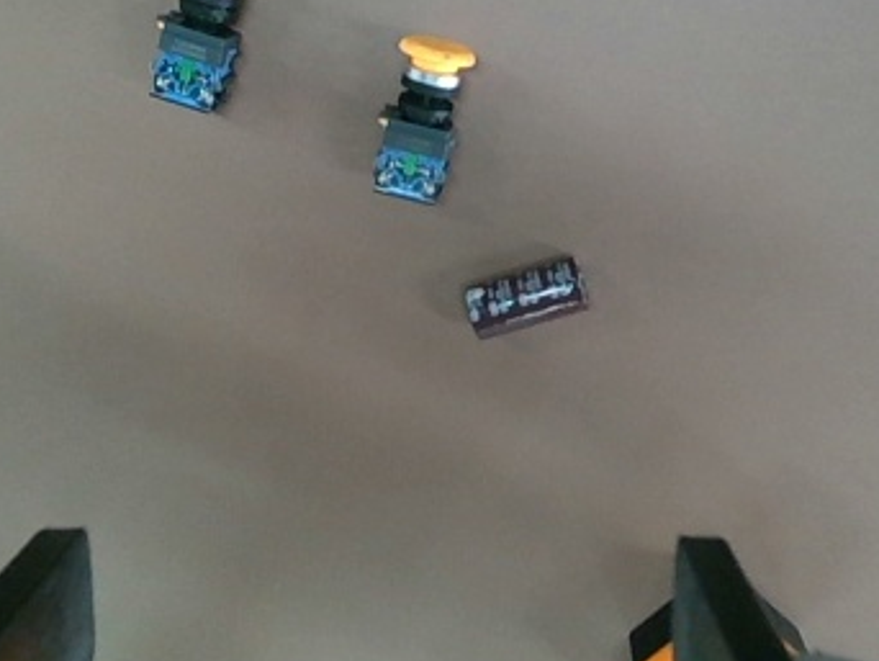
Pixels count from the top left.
> A graduated filter darkens the photo progressively toward its top edge. Which of the red button located at 201,32 or the dark cylinder located at 528,297 gets darkened more?
The red button.
> If the dark cylinder located at 528,297 were reflected across the gripper in the camera view, which side of the gripper would it end up on, right or left?
Left.
> If a tool sweeps the yellow button located at 425,124 leftward in the camera image, does the yellow button located at 425,124 get closer to the red button located at 201,32?
Yes.
> If the robot's leftward approach in the camera view was meant to end in line with the dark cylinder located at 528,297, which error did it make, overshot or stopped short?
Overshot.
> Suppose the image is rotated 180 degrees. Which of the yellow button located at 425,124 or the dark cylinder located at 528,297 would end up nearer the top edge?
The dark cylinder.
> If this image were mirrored top-to-bottom, would the yellow button located at 425,124 then be to the right or left of the red button located at 201,32?
Right.
